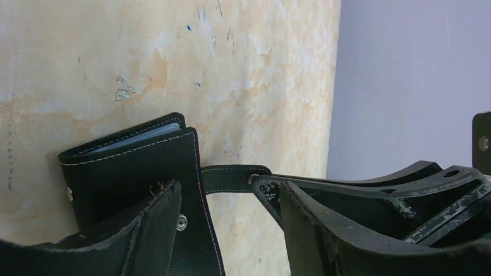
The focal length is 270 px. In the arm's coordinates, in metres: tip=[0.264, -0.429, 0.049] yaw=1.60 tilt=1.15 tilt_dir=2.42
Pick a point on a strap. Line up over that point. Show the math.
Strap: at (225, 178)
Where the gripper would land: (197, 181)
Error right in the picture ≈ 0.029 m
Error up in the picture ≈ -0.004 m
Picture right, in the arm's axes = (cos(yaw), sin(yaw)) = (cos(1.60), sin(1.60)) = (-0.029, 1.000)
Picture up, in the arm's axes = (-sin(yaw), cos(yaw)) = (-1.000, -0.029)
Move = error right · picture right + error up · picture up = 0.029 · (-0.029, 1.000) + (-0.004) · (-1.000, -0.029) = (0.003, 0.029) m
New position = tip + move = (0.264, -0.429) + (0.003, 0.029) = (0.267, -0.400) m
Distance to move = √(0.003² + 0.029²) = 0.029 m
Lined up already (within 0.02 m)? 0.029 ≥ 0.02, so no
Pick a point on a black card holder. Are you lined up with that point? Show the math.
Black card holder: at (117, 168)
Where the gripper would land: (197, 181)
Error right in the picture ≈ -0.048 m
Error up in the picture ≈ 0.014 m
Picture right, in the arm's axes = (cos(yaw), sin(yaw)) = (cos(1.60), sin(1.60)) = (-0.029, 1.000)
Picture up, in the arm's axes = (-sin(yaw), cos(yaw)) = (-1.000, -0.029)
Move = error right · picture right + error up · picture up = -0.048 · (-0.029, 1.000) + 0.014 · (-1.000, -0.029) = (-0.013, -0.048) m
New position = tip + move = (0.264, -0.429) + (-0.013, -0.048) = (0.251, -0.477) m
Distance to move = √((-0.013)² + (-0.048)²) = 0.050 m
Lined up (within 0.02 m)? 0.050 ≥ 0.02, so no
